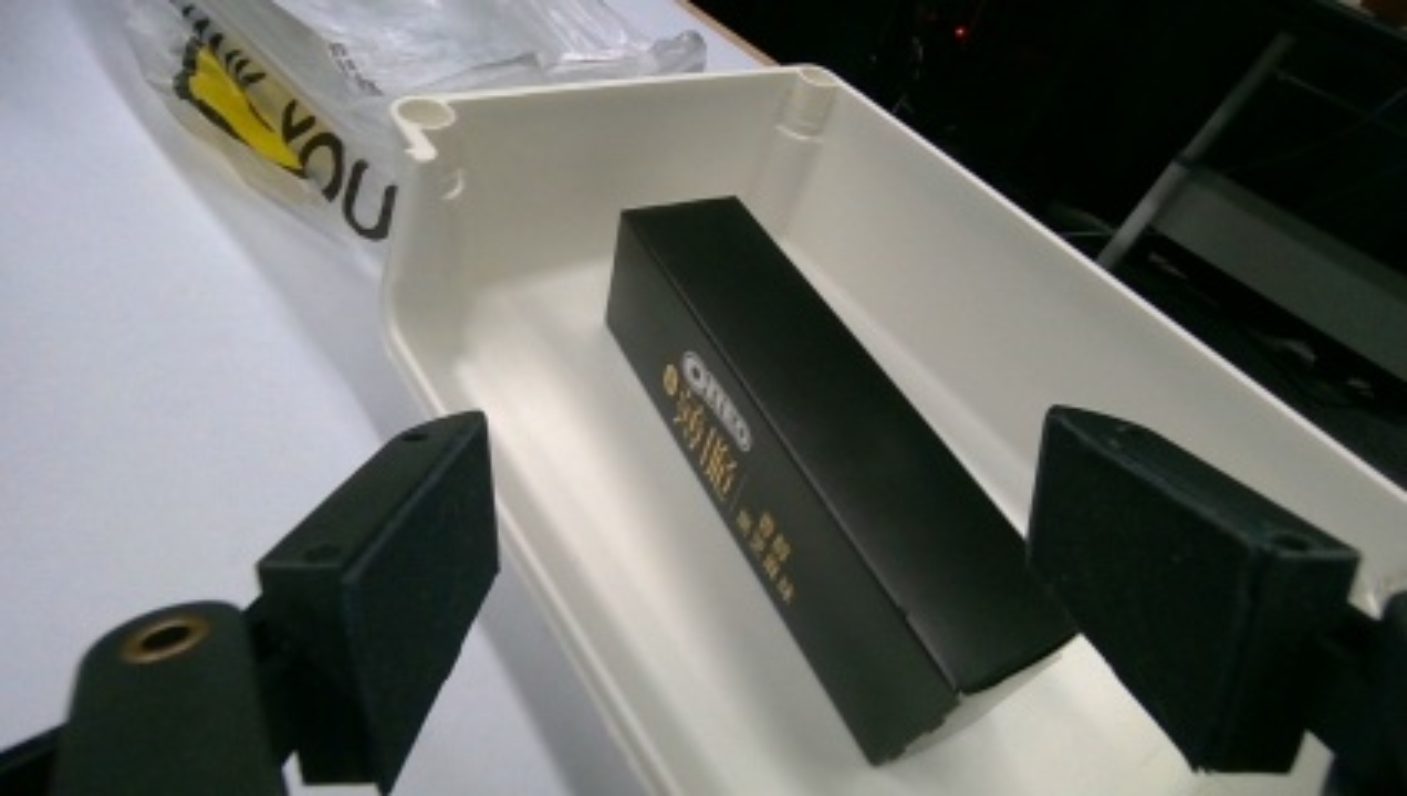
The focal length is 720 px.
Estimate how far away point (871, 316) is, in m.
0.329
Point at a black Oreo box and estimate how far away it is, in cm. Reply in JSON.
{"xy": [881, 545], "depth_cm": 18.1}
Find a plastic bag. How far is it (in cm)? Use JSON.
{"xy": [280, 74], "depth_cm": 27.6}
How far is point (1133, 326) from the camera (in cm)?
24.6
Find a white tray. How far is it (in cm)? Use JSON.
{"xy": [1000, 323], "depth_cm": 28.3}
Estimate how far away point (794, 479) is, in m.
0.195
